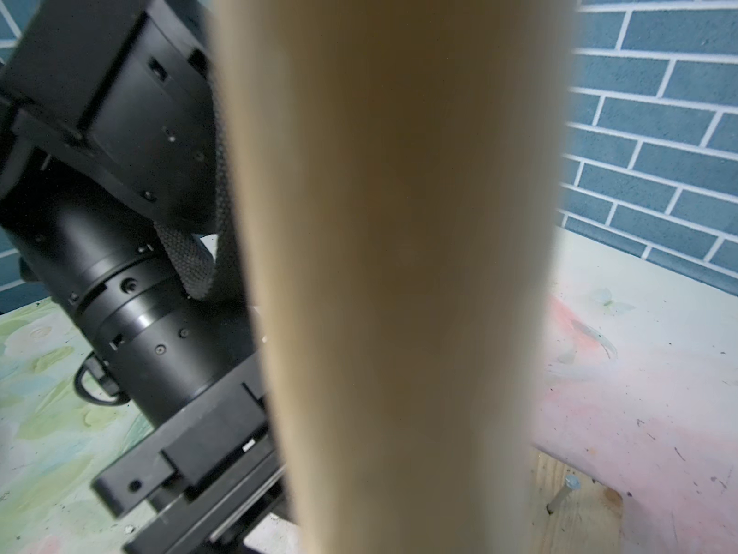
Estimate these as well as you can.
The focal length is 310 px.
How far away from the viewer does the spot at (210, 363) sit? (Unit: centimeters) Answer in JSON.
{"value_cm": 12.1}
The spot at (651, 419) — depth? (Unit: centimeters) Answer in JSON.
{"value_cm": 24.6}
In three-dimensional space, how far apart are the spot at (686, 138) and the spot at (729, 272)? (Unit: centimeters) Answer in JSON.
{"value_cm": 17.0}
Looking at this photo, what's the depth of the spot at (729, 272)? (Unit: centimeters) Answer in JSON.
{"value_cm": 35.2}
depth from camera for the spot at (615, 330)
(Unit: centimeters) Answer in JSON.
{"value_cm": 32.0}
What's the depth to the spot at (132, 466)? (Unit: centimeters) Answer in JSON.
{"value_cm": 8.8}
